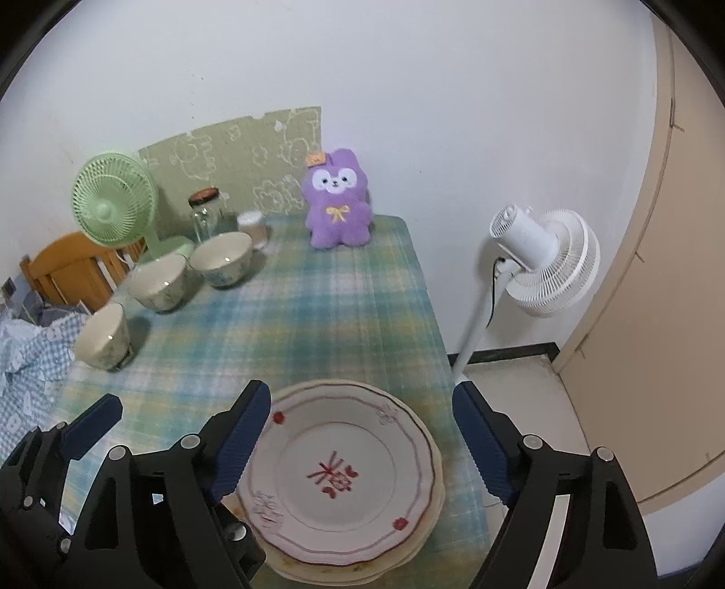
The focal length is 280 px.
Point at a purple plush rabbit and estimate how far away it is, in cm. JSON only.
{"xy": [335, 185], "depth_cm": 51.3}
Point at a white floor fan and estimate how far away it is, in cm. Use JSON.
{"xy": [552, 267], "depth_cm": 51.5}
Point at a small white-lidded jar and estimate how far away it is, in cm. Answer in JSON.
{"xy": [250, 221], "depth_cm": 52.0}
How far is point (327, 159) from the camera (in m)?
0.53
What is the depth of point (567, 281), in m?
0.46
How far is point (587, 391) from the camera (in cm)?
88.3
